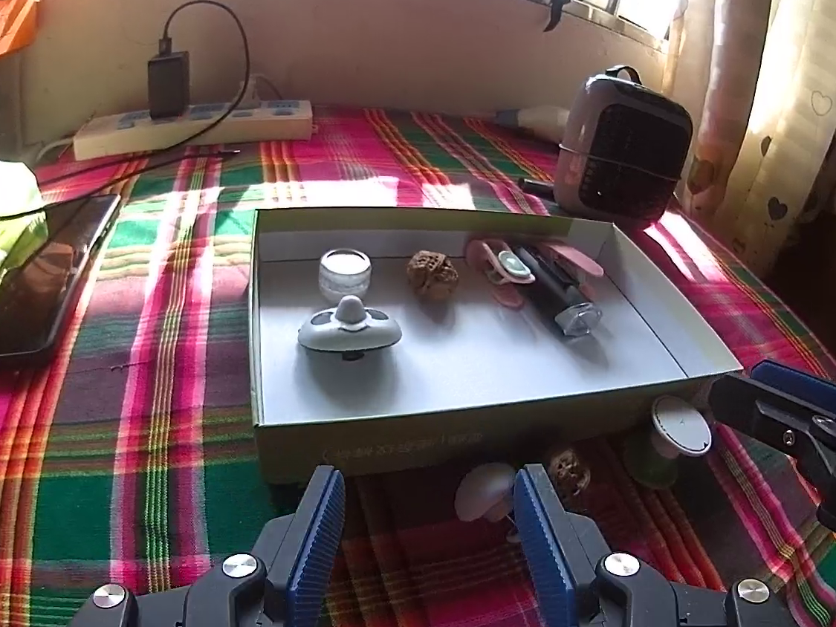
### Edge to edge, how wide is the walnut seen at column 430, row 272? (in centimetres)
approx. 2.8cm

### Let me check the distance from the walnut seen at column 430, row 272 to the small jar seen at column 344, row 272. (in centimetres)
approx. 4.4cm

